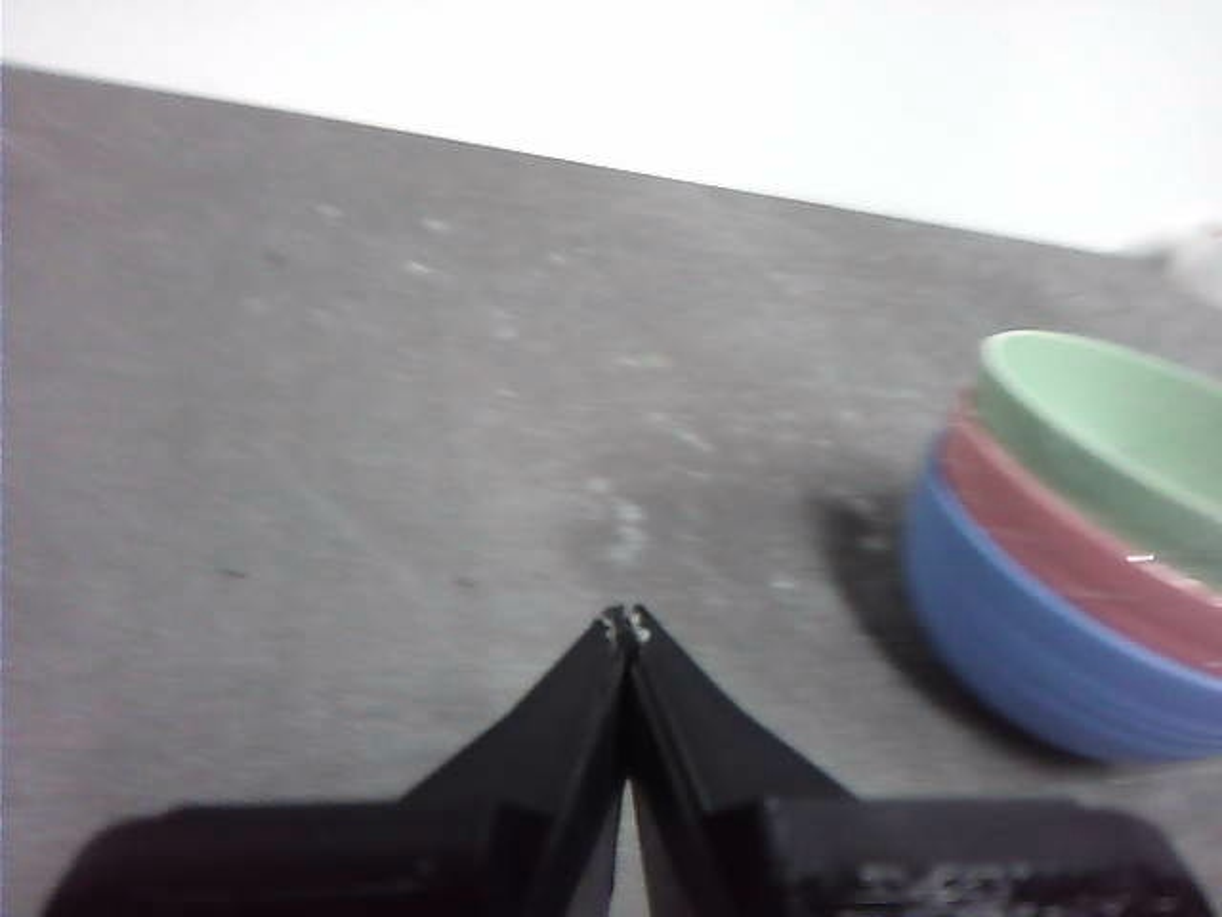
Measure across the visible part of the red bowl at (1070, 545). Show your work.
Actual size: about 2.3 cm
Edge pixels: (1054, 588), (1102, 526)
Size in the image = sqrt((1102 - 1054)^2 + (588 - 526)^2) = 78 px
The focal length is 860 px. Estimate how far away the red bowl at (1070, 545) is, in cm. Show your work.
Distance = focal length * actual size / size in the image = 860 * 2.3 / 78 = 25.4 cm
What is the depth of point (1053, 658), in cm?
26.5
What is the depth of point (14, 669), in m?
0.236
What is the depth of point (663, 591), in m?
0.330
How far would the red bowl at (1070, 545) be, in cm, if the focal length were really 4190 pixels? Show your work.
Distance = focal length * actual size / size in the image = 4190 * 2.3 / 78 = 123.6 cm
